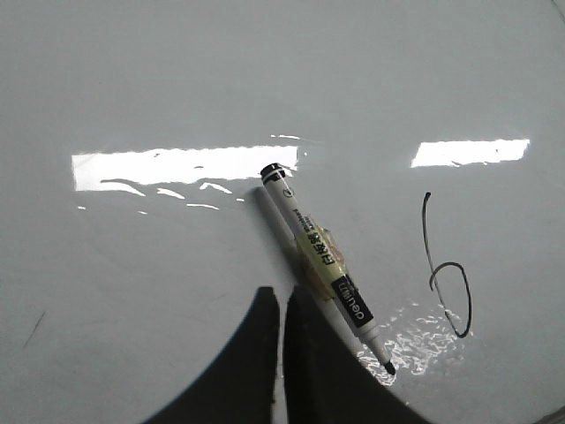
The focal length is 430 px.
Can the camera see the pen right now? yes
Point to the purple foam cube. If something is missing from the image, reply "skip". skip
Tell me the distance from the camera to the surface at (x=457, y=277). Somewhere near 304mm.
